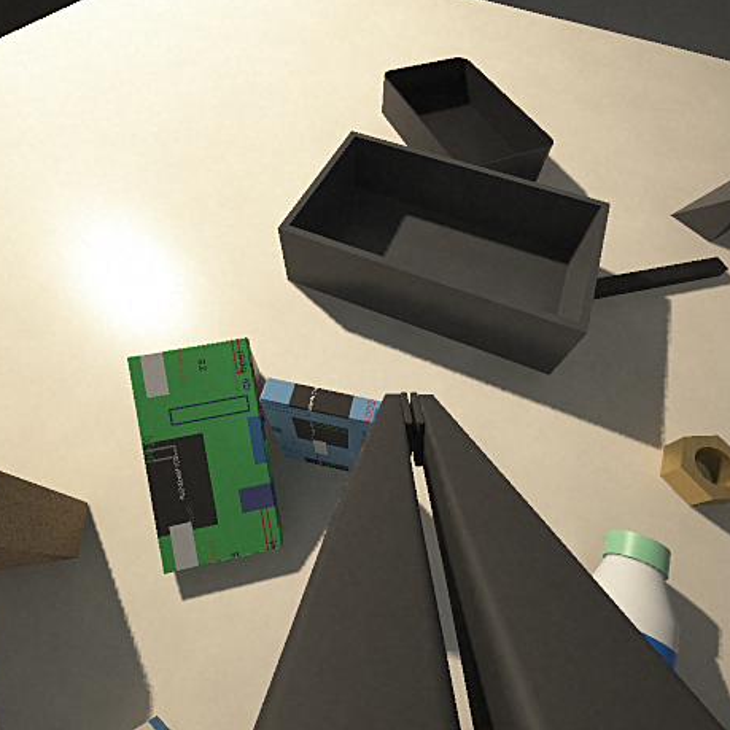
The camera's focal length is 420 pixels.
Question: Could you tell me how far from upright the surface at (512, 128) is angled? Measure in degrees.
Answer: Approximately 0°.

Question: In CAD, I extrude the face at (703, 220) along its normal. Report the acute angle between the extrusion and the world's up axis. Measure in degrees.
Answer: Approximately 90°.

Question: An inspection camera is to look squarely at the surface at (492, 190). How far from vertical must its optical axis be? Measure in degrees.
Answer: Approximately 90°.

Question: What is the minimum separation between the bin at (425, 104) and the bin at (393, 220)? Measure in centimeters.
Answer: Approximately 2.1 centimetres.

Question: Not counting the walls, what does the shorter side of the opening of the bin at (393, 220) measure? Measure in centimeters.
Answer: Approximately 11.9 centimetres.

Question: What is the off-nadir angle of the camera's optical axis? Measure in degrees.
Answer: Approximately 29°.

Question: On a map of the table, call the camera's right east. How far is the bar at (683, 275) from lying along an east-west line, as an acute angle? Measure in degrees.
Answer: Approximately 13°.

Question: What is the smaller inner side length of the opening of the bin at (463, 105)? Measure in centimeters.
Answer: Approximately 10.1 centimetres.

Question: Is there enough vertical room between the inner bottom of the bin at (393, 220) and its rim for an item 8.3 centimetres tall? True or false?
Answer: False.

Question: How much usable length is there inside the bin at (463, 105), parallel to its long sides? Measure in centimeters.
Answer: Approximately 17.3 centimetres.

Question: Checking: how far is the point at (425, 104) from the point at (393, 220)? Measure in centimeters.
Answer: Approximately 20.3 centimetres.

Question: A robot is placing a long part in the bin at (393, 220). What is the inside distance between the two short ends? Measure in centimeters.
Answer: Approximately 20.7 centimetres.

